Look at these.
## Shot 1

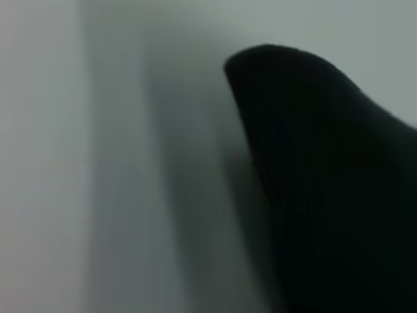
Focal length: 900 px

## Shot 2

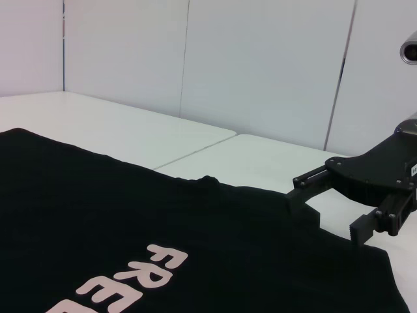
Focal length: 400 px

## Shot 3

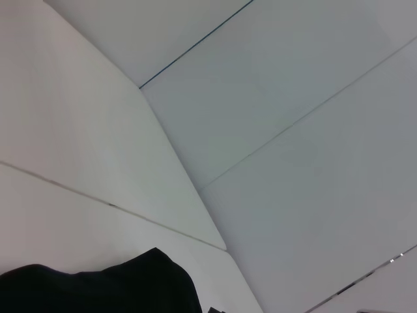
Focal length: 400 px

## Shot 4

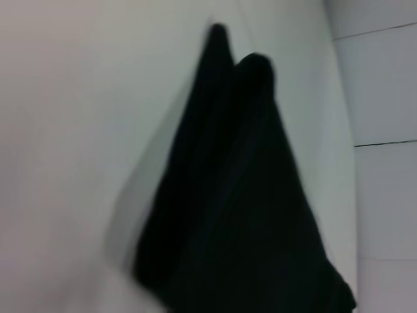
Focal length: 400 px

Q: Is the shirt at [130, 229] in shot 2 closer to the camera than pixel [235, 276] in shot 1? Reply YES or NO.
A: NO
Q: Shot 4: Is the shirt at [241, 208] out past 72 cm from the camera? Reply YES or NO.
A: NO
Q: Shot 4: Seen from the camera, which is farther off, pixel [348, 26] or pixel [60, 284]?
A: pixel [348, 26]
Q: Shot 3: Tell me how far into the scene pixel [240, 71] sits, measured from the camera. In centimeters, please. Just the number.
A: 103.4
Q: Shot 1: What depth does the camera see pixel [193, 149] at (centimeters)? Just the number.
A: 22.2
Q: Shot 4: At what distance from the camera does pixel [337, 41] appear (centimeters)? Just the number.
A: 100.9
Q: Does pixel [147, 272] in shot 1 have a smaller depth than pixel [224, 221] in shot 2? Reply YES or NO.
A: YES
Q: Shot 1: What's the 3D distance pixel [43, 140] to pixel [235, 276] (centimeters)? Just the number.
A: 6.2
